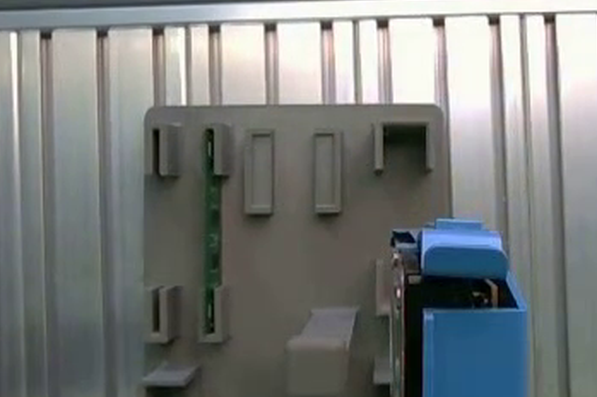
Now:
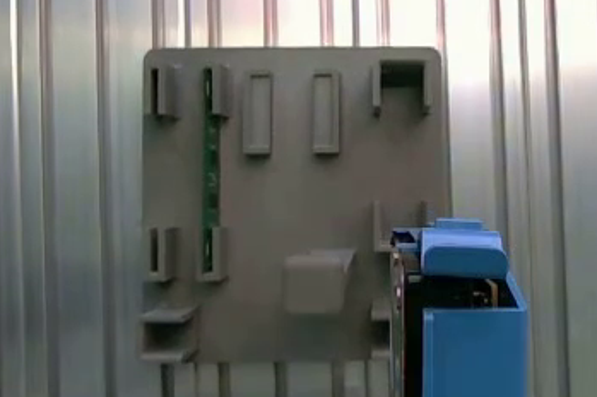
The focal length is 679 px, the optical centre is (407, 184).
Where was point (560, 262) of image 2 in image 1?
[562, 319]
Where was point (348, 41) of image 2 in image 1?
[349, 99]
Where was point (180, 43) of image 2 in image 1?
[181, 101]
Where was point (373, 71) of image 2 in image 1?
[375, 129]
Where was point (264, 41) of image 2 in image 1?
[265, 99]
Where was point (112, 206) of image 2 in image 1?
[113, 263]
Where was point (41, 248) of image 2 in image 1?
[43, 306]
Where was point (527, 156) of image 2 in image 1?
[530, 212]
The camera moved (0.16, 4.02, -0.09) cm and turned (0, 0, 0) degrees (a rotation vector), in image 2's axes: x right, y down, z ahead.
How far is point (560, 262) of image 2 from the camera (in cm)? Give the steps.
Same point in image 1: (562, 319)
Lens distortion: small
Corrected for the turn = (562, 319) rotated by (0, 0, 0) degrees = (562, 319)
Parallax in y = 319 − 262 = 57 px
Pixels from centre = 319 − 184 = 135 px
Depth = (focal length × move down − pixels from centre × move ahead) / parallax = (679 × 4.02 − 135 × (-0.09)) / 57 = (2729.58 − (-12.15)) / 57 = 2741.73 / 57 = 48.1 cm
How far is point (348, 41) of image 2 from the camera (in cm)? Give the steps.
Same point in image 1: (349, 99)
Lens distortion: small
Corrected for the turn = (349, 99) rotated by (0, 0, 0) degrees = (349, 99)
Parallax in y = 99 − 41 = 58 px
Pixels from centre = 99 − 184 = -85 px
Depth = (focal length × move down − pixels from centre × move ahead) / parallax = (679 × 4.02 − (-85) × (-0.09)) / 58 = (2729.58 − 7.65) / 58 = 2721.93 / 58 = 46.9 cm
